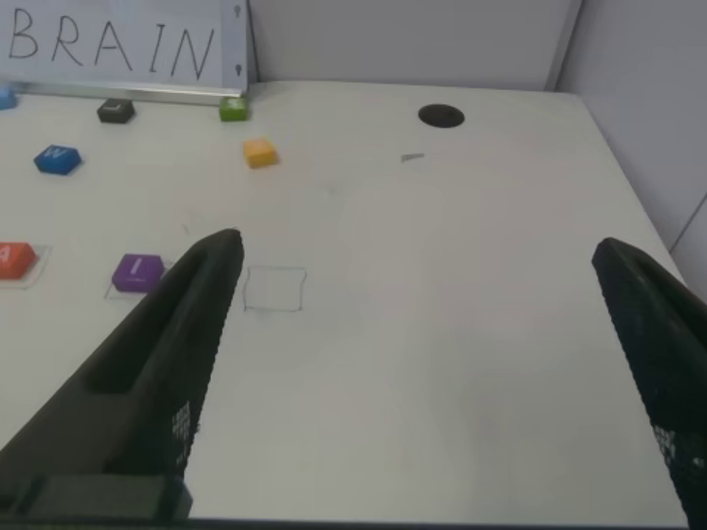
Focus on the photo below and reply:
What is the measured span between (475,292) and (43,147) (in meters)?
0.49

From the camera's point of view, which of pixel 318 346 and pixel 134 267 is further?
pixel 134 267

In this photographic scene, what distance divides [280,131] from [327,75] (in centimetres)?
14.2

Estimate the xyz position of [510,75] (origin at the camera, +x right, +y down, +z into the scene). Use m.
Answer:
(0.218, -0.262, 0.651)

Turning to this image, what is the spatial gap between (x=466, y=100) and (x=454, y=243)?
28.2 centimetres

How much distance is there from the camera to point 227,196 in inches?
19.18

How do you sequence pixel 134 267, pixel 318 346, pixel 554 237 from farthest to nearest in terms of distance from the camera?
pixel 554 237, pixel 134 267, pixel 318 346

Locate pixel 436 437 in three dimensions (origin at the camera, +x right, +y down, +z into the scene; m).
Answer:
(0.055, 0.114, 0.311)

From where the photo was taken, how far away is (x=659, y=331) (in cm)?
9.4

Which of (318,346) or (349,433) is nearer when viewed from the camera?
(349,433)

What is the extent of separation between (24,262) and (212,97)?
0.30 m

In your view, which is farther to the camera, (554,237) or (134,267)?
(554,237)

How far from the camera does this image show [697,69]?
0.42 m

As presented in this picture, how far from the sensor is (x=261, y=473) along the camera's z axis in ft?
0.97

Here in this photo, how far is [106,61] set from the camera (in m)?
0.61

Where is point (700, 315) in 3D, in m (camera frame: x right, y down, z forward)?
(0.069, 0.010, 0.090)

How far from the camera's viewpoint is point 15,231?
1.472 feet

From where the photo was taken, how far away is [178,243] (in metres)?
0.44

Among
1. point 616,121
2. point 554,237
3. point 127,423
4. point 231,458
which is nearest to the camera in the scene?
point 127,423

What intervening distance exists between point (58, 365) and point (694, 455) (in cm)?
38.5

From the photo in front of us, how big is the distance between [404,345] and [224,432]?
140 millimetres

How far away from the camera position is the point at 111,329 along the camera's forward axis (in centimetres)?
37.2

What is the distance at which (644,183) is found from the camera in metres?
0.51
